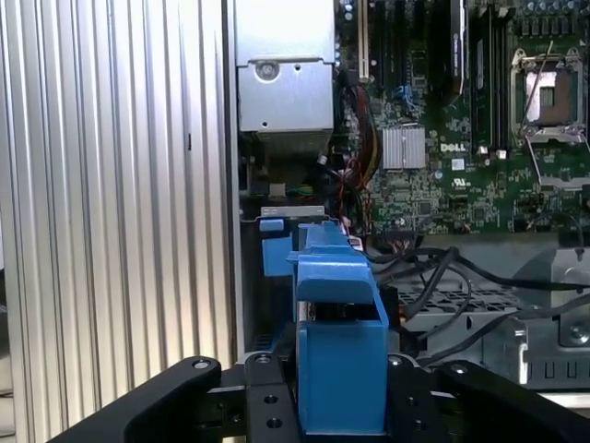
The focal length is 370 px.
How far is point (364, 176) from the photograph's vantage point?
32.6 centimetres

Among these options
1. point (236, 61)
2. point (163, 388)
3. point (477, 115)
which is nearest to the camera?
point (163, 388)

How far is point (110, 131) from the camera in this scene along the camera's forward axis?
1.321 ft

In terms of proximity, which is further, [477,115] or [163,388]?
[477,115]

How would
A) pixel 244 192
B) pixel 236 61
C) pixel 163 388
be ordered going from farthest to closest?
pixel 244 192
pixel 236 61
pixel 163 388

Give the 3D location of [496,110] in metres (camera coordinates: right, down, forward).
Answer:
(0.206, -0.118, 0.368)

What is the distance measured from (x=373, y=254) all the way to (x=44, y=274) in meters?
0.366

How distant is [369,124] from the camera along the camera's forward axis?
315 mm

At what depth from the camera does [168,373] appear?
102 millimetres

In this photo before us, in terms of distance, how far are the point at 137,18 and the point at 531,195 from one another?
46.9cm

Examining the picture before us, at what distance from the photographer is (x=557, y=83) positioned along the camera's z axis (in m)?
0.378

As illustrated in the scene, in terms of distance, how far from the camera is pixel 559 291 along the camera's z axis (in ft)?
1.010

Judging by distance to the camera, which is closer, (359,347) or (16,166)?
(359,347)

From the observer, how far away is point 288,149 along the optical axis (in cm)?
31.4

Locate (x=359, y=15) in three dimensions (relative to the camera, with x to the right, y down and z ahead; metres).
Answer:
(0.067, -0.214, 0.368)

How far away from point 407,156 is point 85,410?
45.2cm

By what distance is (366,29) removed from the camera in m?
0.367

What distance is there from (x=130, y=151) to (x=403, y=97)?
0.984ft

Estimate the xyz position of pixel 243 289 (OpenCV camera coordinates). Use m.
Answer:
(-0.035, 0.043, 0.253)

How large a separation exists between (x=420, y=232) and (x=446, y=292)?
7.1cm

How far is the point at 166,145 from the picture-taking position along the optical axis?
0.408 meters

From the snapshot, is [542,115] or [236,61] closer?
[236,61]

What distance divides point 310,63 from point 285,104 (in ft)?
0.104
